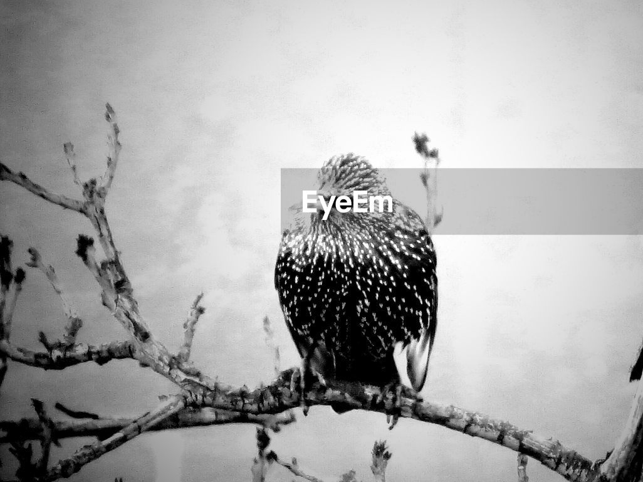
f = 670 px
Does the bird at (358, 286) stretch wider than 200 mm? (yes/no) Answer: No
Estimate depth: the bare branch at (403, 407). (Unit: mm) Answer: 369 mm
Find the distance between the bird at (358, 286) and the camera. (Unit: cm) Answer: 37.3 cm
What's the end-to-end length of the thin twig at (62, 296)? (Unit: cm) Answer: 5.8 cm
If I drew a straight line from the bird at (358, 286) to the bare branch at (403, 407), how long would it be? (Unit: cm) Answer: 7.2 cm
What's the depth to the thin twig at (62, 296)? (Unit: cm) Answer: 37.5 cm
